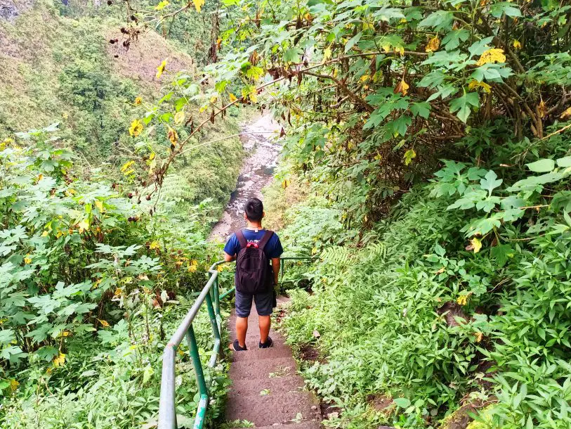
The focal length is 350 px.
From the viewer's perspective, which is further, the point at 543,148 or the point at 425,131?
the point at 425,131

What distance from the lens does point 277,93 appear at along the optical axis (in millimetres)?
4771

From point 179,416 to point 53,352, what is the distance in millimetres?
2523

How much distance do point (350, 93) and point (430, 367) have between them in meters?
2.65

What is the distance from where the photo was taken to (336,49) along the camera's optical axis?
388cm

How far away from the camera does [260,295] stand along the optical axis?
419 centimetres

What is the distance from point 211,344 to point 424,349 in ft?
8.36

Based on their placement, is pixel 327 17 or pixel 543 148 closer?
pixel 327 17

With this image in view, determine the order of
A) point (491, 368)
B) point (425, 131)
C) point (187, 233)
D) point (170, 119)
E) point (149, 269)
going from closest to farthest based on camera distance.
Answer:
1. point (491, 368)
2. point (170, 119)
3. point (425, 131)
4. point (149, 269)
5. point (187, 233)

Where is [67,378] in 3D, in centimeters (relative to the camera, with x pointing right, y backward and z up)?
(-261, -401, -195)

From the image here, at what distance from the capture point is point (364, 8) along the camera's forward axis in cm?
218

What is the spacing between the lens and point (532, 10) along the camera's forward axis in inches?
142

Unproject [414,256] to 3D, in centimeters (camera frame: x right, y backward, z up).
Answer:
(127, -361, -42)

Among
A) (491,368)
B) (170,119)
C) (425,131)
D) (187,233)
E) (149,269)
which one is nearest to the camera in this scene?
(491,368)

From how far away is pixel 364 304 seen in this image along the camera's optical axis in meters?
3.86

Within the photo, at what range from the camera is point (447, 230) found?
344 centimetres

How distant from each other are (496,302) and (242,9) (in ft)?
11.1

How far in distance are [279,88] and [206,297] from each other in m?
3.11

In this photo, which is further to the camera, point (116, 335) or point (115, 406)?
point (116, 335)

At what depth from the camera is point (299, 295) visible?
5643 millimetres

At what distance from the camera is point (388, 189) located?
14.7ft

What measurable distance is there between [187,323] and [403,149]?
320cm

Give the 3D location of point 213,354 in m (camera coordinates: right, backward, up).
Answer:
(-0.72, -3.48, -1.41)
